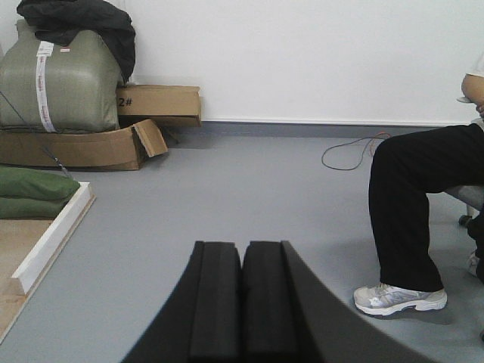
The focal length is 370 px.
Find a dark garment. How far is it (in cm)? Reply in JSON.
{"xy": [417, 164], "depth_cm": 116.3}
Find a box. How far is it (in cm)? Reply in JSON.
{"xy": [170, 105], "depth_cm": 221.2}
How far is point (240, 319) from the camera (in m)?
0.09
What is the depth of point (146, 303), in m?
1.27
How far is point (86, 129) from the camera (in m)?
1.95
